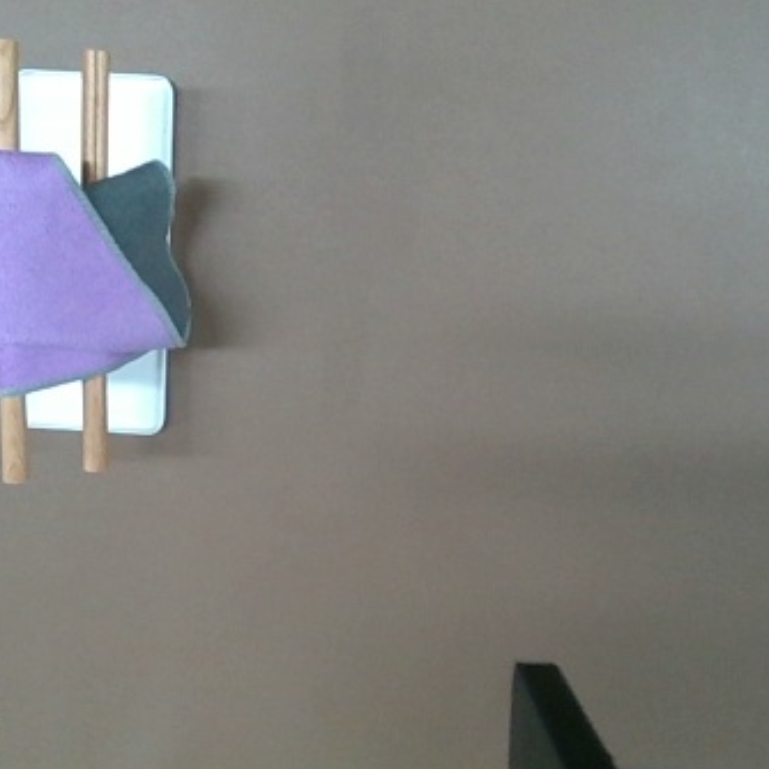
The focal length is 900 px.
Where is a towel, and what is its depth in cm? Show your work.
Pixel: (77, 291)
Edges: (74, 179), (80, 377)
Apparent size = sqrt((80 - 74)^2 + (377 - 179)^2) = 198 px
Real size: about 11.1 cm
Distance from the camera = focal length * real size / apparent size = 900 * 11.1 / 198 = 50.5 cm
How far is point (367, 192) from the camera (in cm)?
59.4
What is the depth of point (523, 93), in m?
0.579
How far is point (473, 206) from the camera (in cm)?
59.3
